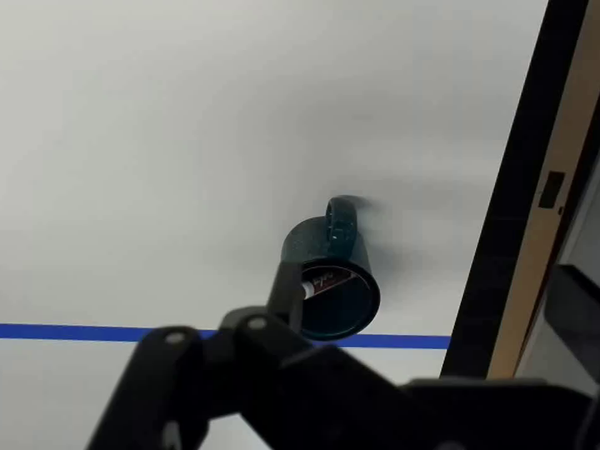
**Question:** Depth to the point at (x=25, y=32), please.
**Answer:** 41.5 cm

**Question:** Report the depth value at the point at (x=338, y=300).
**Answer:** 48.1 cm

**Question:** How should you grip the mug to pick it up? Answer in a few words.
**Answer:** Gently, by its handle or rim.

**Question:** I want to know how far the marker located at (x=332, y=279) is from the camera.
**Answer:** 46.6 cm

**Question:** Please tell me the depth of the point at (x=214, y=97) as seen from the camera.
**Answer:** 43.9 cm

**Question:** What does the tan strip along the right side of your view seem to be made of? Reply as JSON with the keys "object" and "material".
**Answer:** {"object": "tan strip", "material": "wood"}

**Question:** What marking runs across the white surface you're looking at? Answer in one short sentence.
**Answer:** A straight blue line runs across the white surface.

